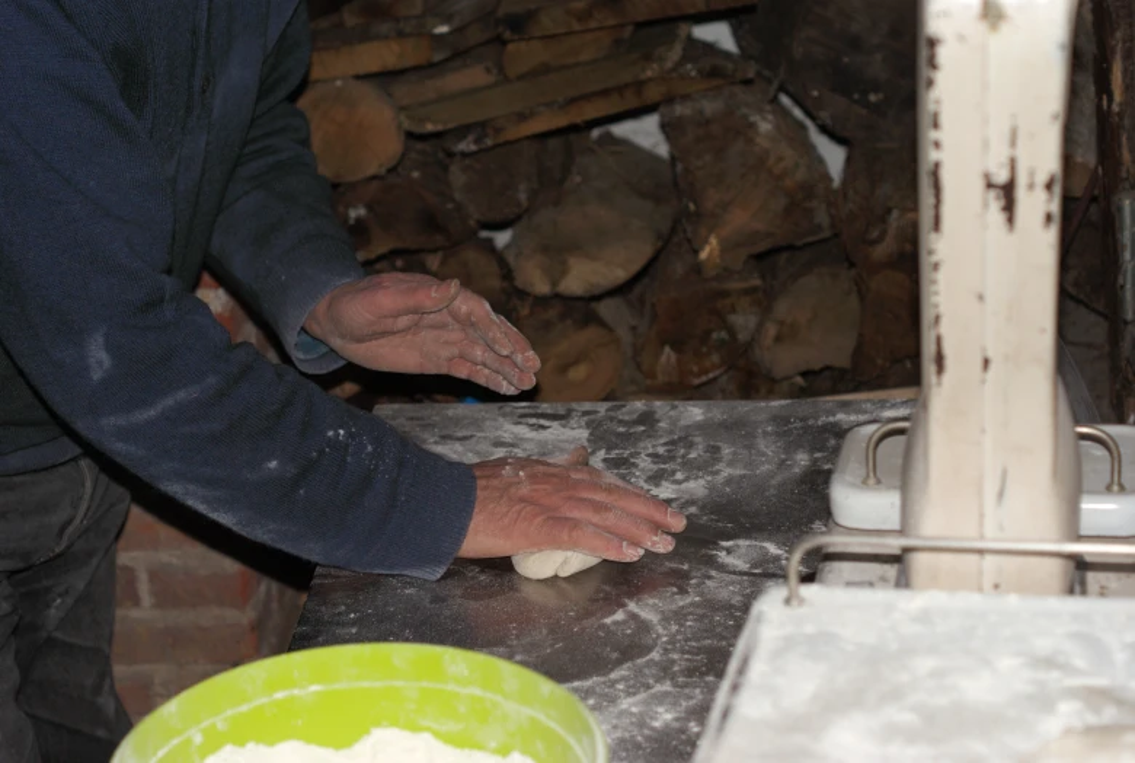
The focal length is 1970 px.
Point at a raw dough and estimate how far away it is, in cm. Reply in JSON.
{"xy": [556, 556], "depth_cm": 167.0}
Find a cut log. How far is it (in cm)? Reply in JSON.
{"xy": [610, 101], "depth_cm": 275.0}
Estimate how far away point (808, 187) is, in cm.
276.1
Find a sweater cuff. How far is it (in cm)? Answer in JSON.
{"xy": [428, 516], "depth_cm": 167.0}
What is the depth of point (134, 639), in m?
2.478
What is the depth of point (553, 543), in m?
1.658
